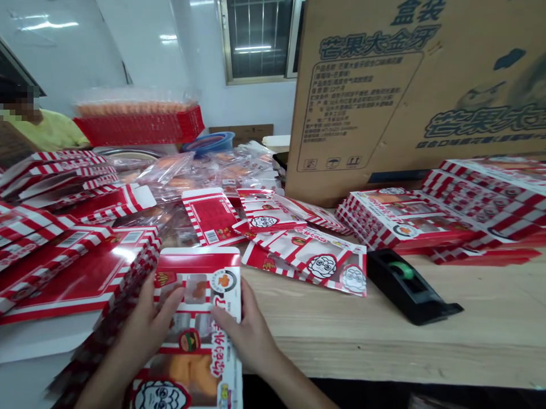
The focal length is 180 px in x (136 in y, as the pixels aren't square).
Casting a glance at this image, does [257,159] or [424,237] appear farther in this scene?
[257,159]

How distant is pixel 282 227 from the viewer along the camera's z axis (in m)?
0.42

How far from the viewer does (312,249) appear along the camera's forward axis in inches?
16.04

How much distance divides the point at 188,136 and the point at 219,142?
189 mm

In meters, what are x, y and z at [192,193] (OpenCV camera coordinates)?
(-0.234, -0.043, 0.485)

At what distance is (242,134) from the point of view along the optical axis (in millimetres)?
1850

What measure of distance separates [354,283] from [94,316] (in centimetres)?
40.1

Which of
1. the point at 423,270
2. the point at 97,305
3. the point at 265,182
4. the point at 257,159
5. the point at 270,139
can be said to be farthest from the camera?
the point at 270,139

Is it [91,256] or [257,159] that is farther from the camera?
[257,159]

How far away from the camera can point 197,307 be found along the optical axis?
0.758ft

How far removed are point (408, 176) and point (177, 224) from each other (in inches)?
27.06

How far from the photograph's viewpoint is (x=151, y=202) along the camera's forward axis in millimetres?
407

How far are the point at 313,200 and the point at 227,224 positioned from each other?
0.30 metres

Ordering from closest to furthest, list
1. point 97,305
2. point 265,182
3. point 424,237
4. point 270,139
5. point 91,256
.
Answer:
point 97,305 < point 91,256 < point 424,237 < point 265,182 < point 270,139

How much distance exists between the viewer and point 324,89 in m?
0.36

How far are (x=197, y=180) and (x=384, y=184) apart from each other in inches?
21.92

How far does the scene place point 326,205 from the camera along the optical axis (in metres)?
0.64

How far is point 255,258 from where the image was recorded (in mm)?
387

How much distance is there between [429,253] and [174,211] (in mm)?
669

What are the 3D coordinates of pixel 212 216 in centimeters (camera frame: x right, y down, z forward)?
(-16.4, 4.1, 46.2)

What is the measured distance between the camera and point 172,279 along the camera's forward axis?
0.799 feet

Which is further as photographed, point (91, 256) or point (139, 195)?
point (139, 195)

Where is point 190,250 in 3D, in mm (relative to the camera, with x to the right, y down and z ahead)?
(-136, 101, 274)
